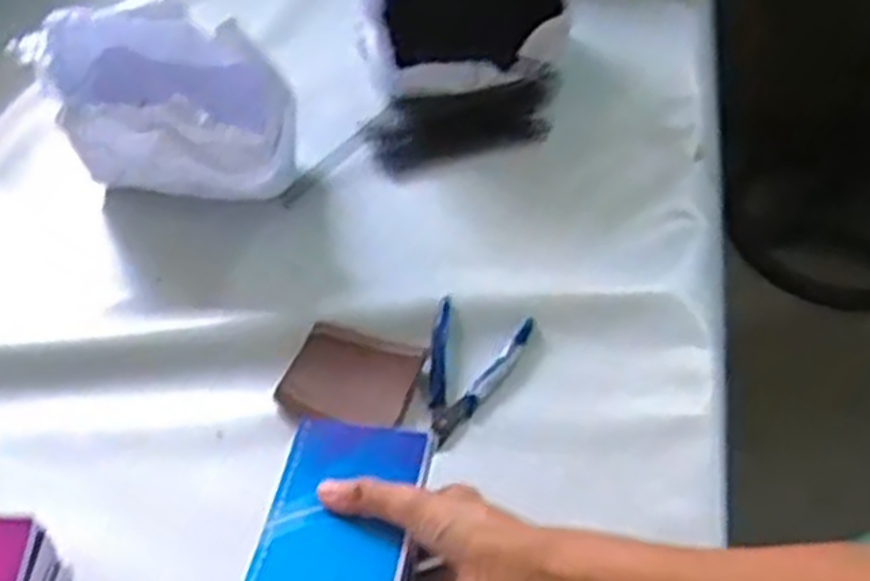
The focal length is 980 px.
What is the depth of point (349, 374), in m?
0.686
